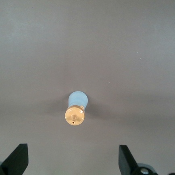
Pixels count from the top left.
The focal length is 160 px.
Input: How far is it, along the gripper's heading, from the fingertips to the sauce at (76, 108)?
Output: 0.254 m
